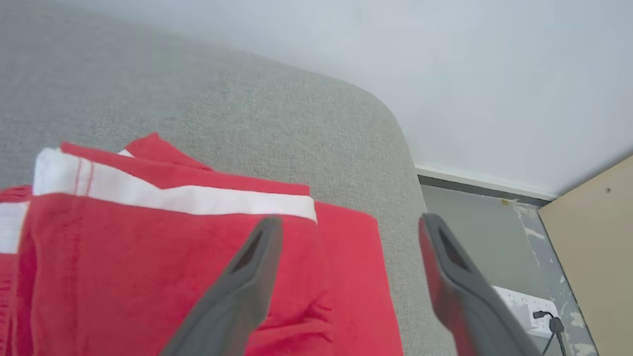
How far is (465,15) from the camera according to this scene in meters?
0.508

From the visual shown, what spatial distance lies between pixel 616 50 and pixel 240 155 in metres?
0.661

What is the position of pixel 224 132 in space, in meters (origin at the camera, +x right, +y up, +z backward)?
(-0.078, 0.039, -0.319)

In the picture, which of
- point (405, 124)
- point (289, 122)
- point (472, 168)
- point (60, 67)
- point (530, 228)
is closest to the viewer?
point (60, 67)

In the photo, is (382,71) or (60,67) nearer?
(60,67)

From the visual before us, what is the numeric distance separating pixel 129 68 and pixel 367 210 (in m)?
0.243

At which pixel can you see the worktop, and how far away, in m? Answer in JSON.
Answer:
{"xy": [17, 77], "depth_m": 0.278}

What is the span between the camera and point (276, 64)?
1.389ft

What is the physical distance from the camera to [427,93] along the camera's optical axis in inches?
24.34

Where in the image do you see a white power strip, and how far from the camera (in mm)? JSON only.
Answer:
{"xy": [527, 302], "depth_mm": 706}

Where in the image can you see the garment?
(122,288)

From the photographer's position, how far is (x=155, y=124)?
29.6 centimetres

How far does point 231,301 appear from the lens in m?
0.077

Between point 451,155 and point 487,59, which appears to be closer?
point 487,59

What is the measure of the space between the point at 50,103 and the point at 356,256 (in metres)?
0.248

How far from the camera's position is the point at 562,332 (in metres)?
0.706

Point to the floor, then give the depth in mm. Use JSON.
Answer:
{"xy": [468, 232], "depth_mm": 806}

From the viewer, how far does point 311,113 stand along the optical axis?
1.281 ft

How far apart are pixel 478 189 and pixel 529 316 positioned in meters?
0.340

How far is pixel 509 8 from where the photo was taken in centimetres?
49.9

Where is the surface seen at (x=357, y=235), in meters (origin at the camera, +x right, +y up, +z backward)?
(0.034, -0.047, -0.276)
